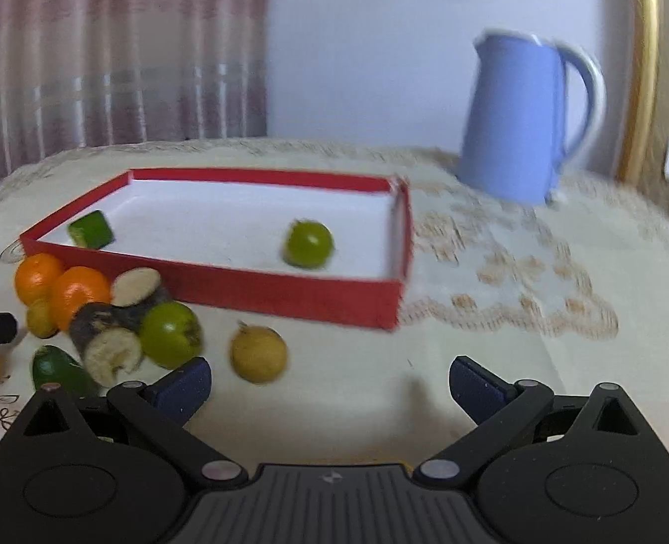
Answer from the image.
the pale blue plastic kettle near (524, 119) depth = 41 cm
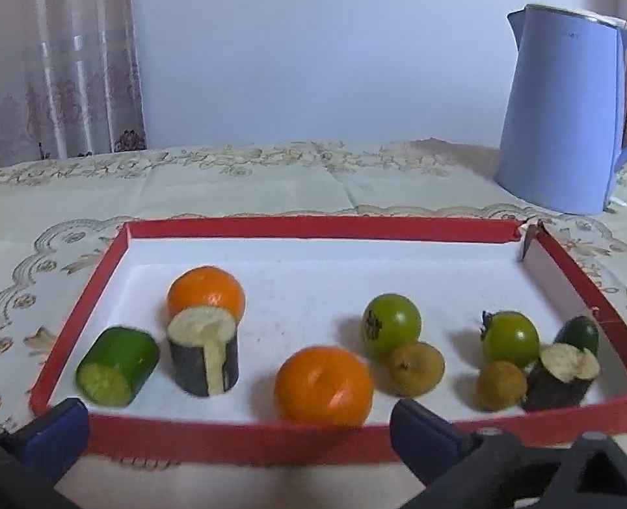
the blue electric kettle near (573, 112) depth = 47 cm
